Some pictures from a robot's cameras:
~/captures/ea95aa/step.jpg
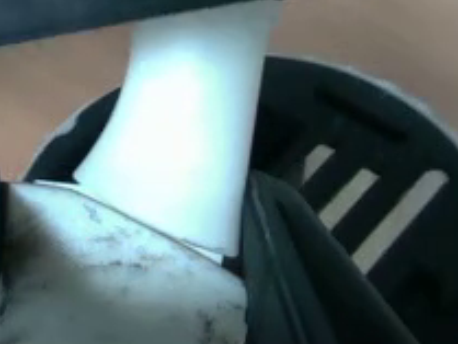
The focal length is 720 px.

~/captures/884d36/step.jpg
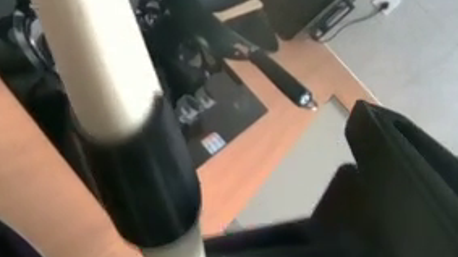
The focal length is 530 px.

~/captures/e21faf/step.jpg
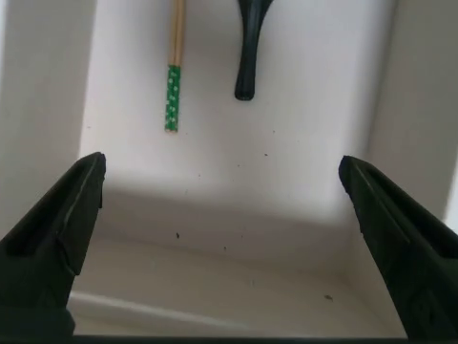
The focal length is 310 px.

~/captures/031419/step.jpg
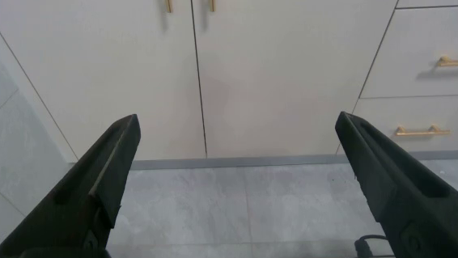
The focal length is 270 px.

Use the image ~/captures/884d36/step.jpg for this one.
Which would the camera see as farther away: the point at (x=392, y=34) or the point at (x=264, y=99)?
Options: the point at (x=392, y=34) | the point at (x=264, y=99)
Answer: the point at (x=392, y=34)
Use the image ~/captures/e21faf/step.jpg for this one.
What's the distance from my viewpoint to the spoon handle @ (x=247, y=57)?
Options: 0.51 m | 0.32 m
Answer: 0.32 m
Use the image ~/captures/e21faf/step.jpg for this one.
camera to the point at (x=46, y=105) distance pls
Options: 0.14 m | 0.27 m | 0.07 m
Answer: 0.27 m
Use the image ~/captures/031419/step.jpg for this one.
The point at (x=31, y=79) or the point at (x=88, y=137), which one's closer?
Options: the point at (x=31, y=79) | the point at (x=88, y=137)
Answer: the point at (x=31, y=79)
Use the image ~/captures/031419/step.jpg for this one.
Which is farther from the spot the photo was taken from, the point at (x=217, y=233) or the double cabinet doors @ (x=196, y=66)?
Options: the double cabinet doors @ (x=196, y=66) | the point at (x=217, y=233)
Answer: the point at (x=217, y=233)
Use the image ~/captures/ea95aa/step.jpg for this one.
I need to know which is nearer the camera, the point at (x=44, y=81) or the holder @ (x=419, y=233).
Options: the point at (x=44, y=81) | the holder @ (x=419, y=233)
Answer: the holder @ (x=419, y=233)
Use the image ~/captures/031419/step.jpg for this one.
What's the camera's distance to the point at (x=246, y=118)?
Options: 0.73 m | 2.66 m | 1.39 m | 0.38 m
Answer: 0.73 m
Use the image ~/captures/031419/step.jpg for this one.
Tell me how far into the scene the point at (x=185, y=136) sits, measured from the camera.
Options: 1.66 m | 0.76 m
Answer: 0.76 m
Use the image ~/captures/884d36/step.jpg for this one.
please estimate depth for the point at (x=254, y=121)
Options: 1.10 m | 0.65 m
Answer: 1.10 m
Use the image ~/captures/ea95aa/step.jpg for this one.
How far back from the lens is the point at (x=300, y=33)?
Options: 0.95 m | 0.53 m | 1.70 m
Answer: 0.53 m
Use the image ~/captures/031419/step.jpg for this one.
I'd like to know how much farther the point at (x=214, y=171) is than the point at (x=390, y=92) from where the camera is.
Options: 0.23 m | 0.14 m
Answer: 0.23 m
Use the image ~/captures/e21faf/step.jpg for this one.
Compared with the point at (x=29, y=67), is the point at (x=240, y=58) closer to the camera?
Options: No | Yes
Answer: No
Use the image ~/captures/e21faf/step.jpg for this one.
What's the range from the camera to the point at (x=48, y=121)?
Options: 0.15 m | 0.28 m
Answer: 0.28 m
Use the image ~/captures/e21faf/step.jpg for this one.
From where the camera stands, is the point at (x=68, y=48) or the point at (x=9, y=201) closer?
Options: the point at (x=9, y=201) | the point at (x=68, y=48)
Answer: the point at (x=9, y=201)
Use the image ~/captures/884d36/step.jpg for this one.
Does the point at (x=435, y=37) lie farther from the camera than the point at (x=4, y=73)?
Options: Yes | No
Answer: Yes
